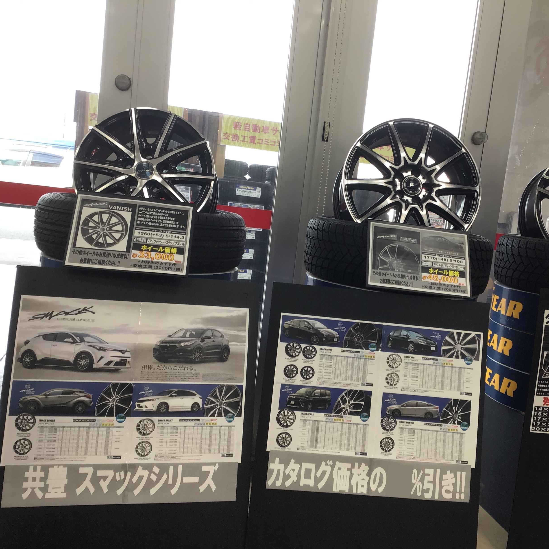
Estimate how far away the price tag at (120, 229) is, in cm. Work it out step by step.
Endpoints: (71, 228), (189, 239)
Physical span ~ 31.6 cm
Apparent span = sqrt((189 - 71)**2 + (239 - 228)**2) = 119 px
Focal length ~ 650 px
Depth = focal length * physical span / apparent span = 650 * 31.6 / 119 = 172.6 cm
